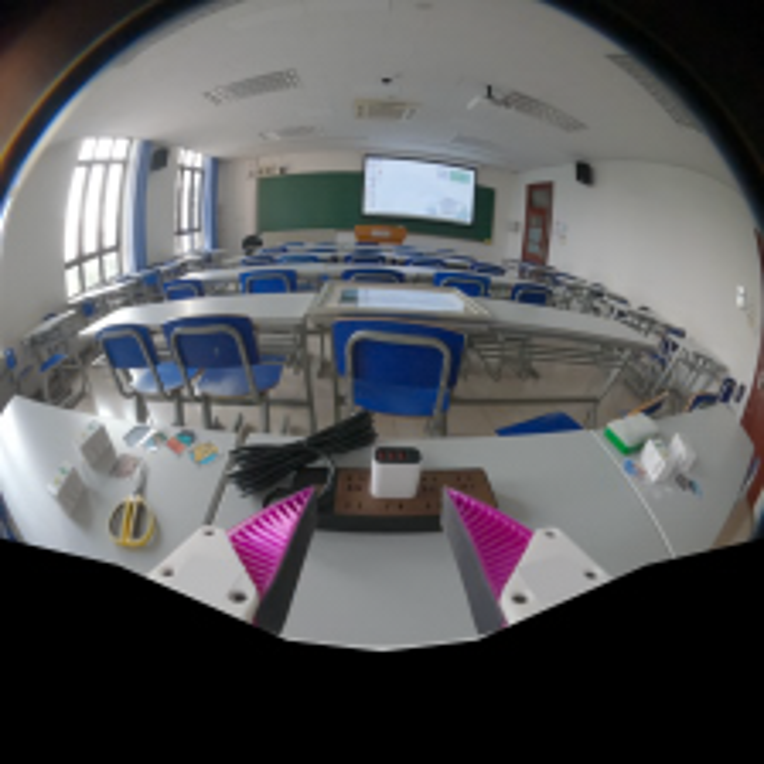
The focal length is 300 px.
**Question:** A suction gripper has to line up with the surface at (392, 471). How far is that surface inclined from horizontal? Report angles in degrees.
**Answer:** Approx. 84°

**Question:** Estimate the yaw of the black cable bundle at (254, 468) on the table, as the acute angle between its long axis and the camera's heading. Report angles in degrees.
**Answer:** Approx. 55°

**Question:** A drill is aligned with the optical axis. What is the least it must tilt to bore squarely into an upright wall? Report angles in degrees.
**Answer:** Approx. 30°

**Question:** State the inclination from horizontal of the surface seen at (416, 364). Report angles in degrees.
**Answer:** Approx. 83°

